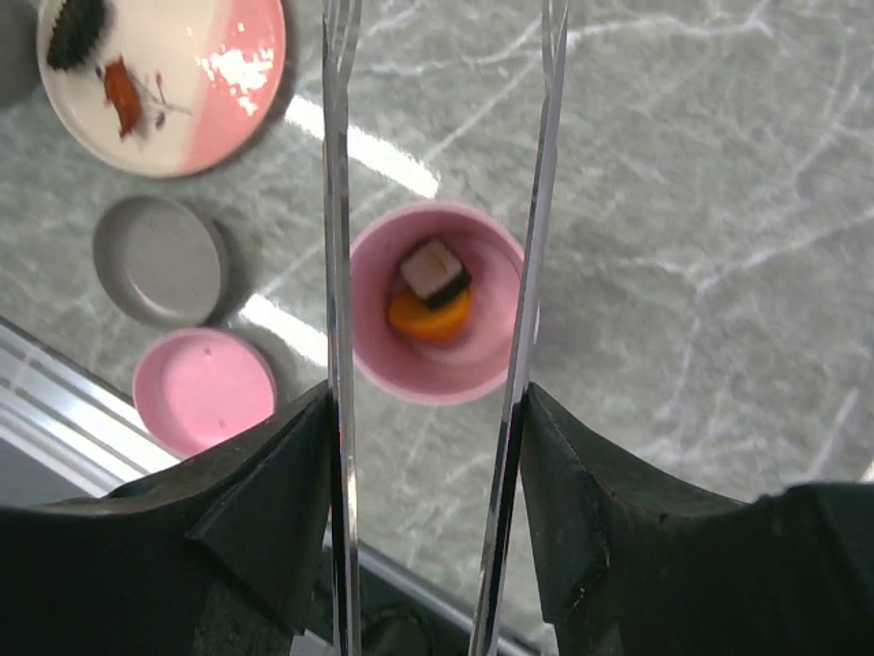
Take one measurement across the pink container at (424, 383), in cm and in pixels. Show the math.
Actual size ~ 10.6 cm
Opposite edges: (437, 202), (437, 403)
Size in the image = 403 - 202 = 201 px
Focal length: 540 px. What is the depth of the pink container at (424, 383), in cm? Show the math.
Depth = focal length * actual size / size in the image = 540 * 10.6 / 201 = 28.5 cm
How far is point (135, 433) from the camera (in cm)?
46.3
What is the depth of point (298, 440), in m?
0.105
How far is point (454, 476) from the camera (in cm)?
44.1
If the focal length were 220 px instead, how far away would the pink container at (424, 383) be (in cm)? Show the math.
Depth = focal length * actual size / size in the image = 220 * 10.6 / 201 = 11.6 cm
